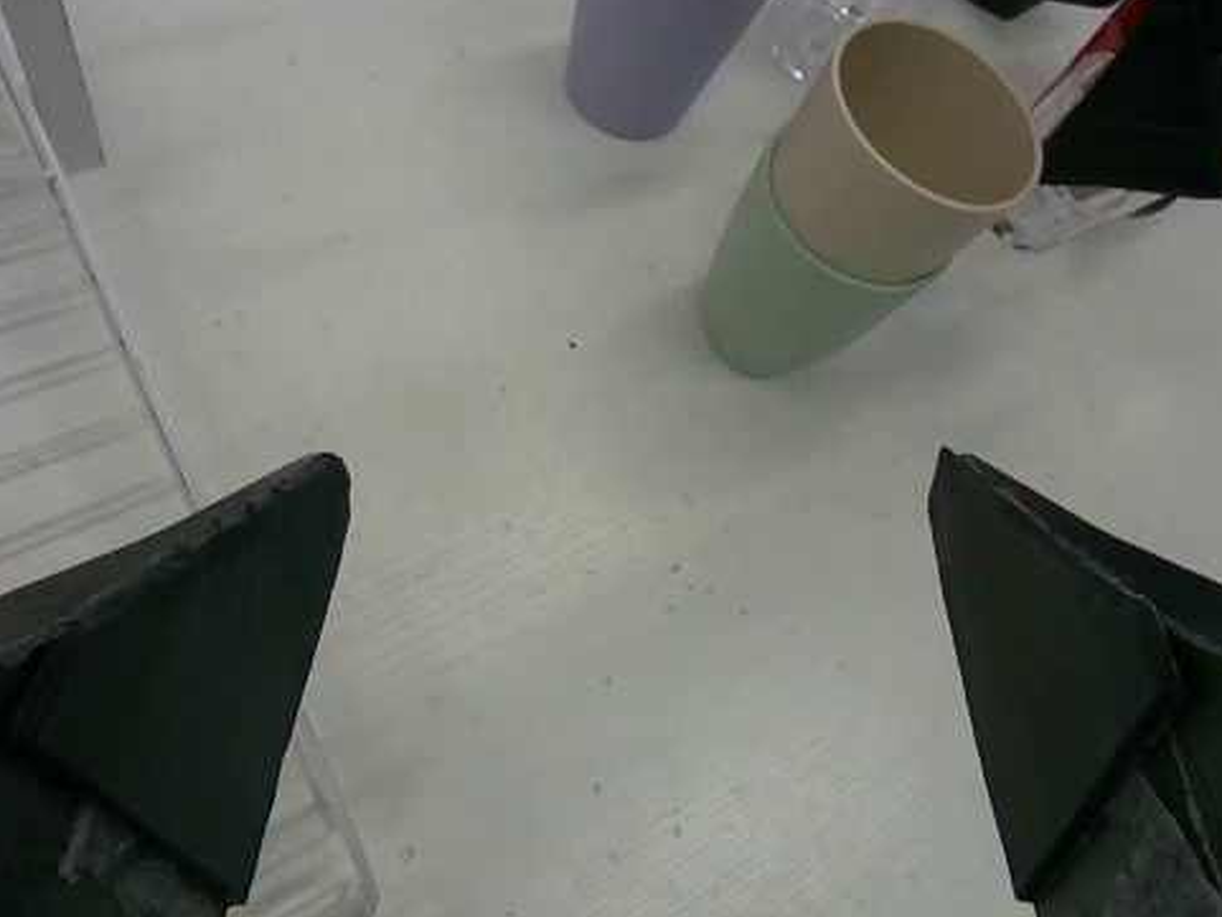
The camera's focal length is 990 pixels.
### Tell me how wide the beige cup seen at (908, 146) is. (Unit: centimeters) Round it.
About 9 cm

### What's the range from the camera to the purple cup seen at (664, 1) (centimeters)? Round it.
About 38 cm

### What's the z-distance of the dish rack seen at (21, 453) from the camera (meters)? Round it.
About 0.33 m

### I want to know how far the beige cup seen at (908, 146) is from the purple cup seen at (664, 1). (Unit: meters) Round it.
About 0.11 m

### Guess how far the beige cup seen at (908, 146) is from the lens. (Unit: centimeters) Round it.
About 37 cm

